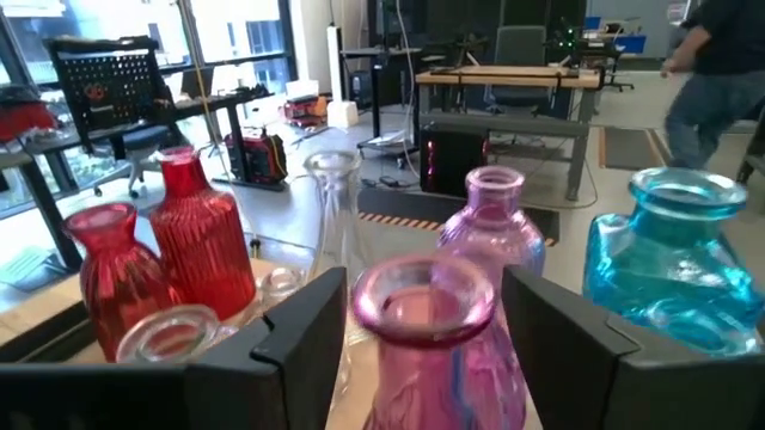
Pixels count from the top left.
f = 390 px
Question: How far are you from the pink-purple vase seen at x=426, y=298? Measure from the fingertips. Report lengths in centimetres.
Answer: Around 1.2 cm to the pink-purple vase seen at x=426, y=298.

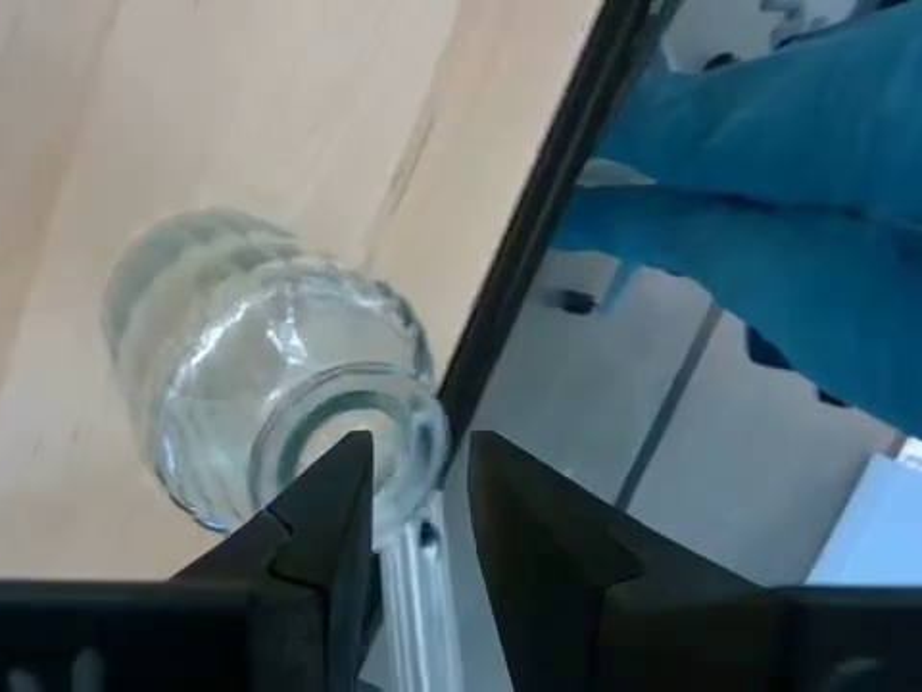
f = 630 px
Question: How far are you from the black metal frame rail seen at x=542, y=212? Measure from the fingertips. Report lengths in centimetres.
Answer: Around 15.1 cm to the black metal frame rail seen at x=542, y=212.

